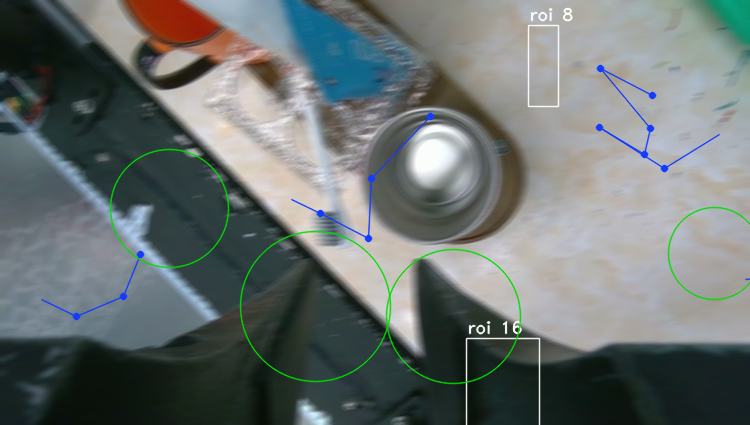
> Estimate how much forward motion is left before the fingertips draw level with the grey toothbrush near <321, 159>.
about 8.3 centimetres
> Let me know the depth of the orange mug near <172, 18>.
about 23.9 centimetres
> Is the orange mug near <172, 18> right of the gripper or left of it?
left
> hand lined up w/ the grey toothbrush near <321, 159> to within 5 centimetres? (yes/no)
yes
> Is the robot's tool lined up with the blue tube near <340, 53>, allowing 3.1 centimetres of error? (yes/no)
no
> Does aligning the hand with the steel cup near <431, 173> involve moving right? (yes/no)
yes
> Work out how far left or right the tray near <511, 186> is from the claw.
right by 10.6 centimetres
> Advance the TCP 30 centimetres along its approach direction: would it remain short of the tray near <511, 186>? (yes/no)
no
